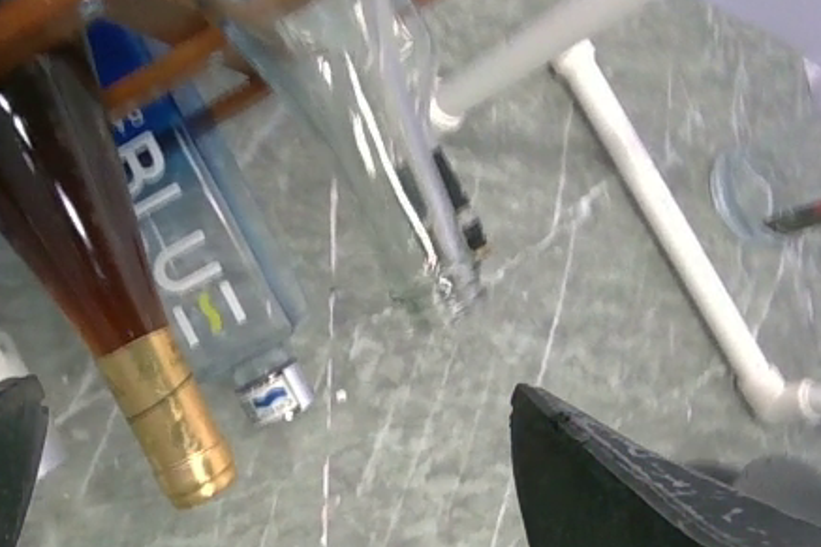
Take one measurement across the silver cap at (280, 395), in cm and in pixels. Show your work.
Actual size ≈ 3.1 cm
Edge pixels: (247, 412), (307, 382)
Apparent size = √((307 − 247)² + (412 − 382)²) = 67 px
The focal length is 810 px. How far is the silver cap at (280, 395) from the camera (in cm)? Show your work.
Depth = focal length × actual size / apparent size = 810 × 3.1 / 67 = 37.5 cm
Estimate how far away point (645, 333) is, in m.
0.644
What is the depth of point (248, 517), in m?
0.443
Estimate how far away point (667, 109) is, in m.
0.731
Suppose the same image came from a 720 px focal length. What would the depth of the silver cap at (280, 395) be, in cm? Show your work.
Depth = focal length × actual size / apparent size = 720 × 3.1 / 67 = 33.3 cm
